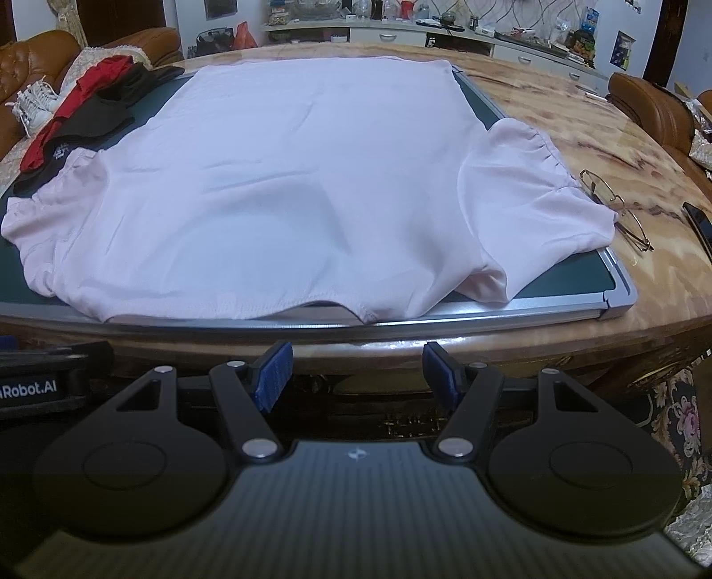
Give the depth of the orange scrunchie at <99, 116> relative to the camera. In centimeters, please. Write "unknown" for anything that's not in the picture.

unknown

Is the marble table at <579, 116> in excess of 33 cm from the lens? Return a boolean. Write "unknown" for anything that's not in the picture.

True

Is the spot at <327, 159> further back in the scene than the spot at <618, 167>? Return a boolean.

False

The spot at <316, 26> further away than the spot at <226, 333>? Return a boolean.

True

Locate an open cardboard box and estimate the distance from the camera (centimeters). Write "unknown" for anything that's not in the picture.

unknown

